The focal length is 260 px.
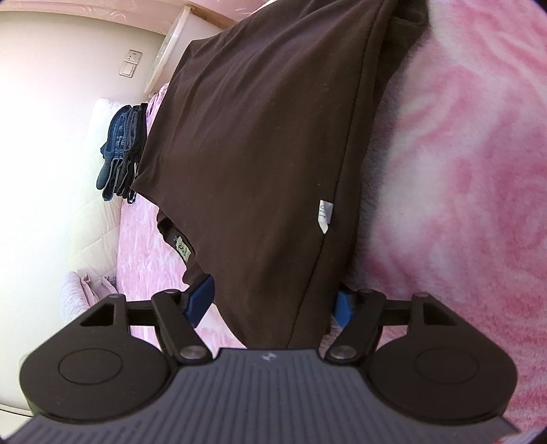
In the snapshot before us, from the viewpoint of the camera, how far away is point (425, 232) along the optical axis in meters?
0.10

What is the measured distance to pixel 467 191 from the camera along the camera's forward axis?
0.08m

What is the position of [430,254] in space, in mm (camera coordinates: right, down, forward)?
(68, 14, 93)

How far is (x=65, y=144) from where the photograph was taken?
3.301 ft

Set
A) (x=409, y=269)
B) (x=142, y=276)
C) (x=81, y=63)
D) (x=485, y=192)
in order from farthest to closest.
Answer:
1. (x=81, y=63)
2. (x=142, y=276)
3. (x=409, y=269)
4. (x=485, y=192)

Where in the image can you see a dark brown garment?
(260, 153)

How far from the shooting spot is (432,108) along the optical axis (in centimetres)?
9.4

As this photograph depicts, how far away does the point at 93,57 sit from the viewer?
90.1 cm

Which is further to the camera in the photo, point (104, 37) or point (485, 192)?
point (104, 37)

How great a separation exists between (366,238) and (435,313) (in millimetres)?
56

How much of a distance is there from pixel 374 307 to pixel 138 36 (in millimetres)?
1629

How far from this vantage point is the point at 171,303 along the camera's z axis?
90 mm

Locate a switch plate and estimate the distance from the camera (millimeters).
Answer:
(130, 58), 1045 millimeters

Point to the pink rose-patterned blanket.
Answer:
(461, 178)

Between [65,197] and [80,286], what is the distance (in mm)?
523

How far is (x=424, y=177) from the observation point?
0.321 feet

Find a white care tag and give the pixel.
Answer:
(324,214)

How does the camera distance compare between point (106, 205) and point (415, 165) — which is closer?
point (415, 165)

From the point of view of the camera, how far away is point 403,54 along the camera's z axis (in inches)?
4.18

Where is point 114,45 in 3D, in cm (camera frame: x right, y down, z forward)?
(-86.6, -97.2, 94.3)

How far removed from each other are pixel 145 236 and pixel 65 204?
97.7cm
